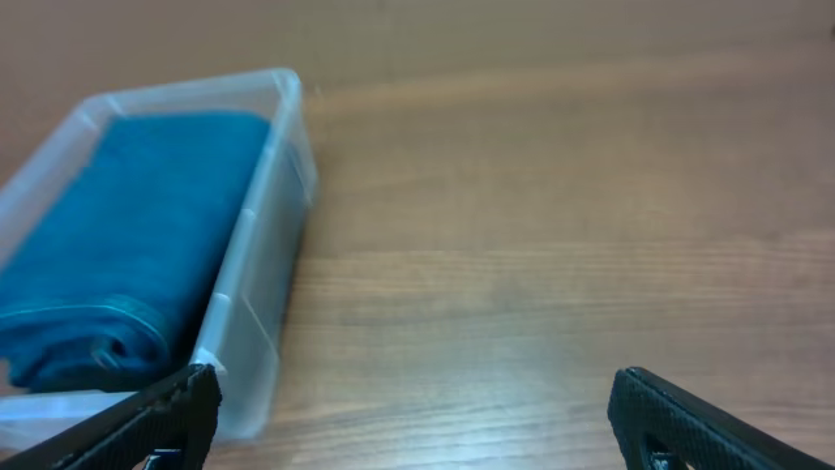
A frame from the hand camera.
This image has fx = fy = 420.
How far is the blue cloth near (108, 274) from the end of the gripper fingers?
0.329 m.
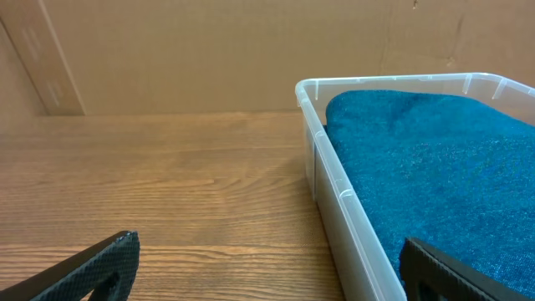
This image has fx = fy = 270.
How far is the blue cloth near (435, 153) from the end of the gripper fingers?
0.206 m.
